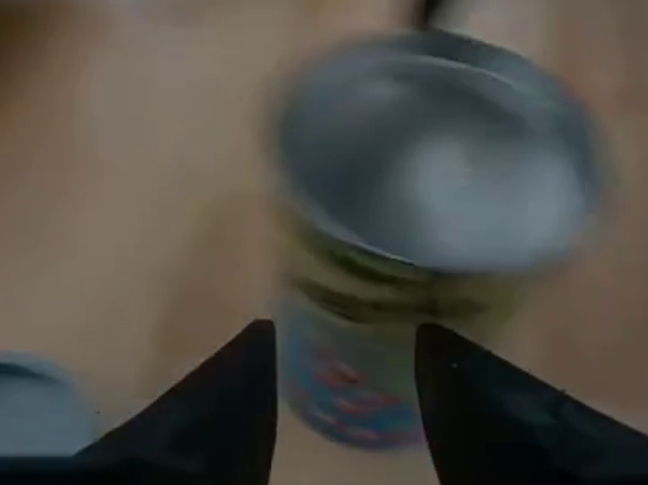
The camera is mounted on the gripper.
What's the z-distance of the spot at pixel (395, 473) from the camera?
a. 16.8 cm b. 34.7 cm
a
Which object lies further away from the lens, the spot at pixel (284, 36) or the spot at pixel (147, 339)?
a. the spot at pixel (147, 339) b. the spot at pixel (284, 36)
b
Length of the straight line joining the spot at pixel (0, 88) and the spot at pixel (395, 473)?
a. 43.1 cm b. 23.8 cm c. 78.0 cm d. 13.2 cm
b
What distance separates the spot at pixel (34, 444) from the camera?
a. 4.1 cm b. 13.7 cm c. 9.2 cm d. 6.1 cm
b
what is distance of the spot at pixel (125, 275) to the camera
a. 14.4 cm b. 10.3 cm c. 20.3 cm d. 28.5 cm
c
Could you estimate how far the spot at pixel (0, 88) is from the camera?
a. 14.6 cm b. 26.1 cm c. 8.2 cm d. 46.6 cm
b
